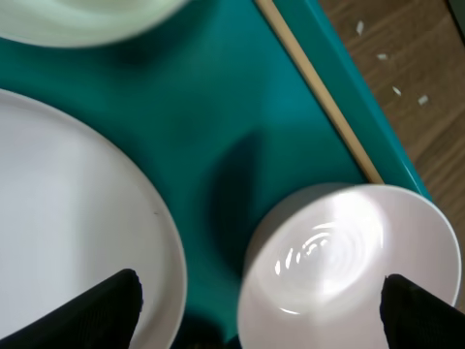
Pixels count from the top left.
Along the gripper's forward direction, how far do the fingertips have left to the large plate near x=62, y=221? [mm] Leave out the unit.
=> 63
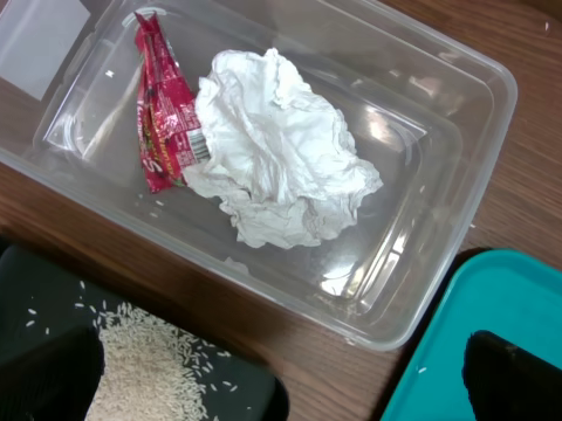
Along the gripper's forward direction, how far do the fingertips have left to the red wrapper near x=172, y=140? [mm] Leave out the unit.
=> 222
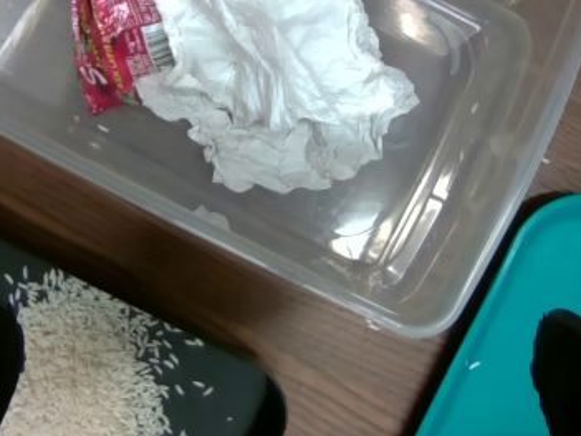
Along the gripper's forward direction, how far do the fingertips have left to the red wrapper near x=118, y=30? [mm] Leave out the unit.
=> 225
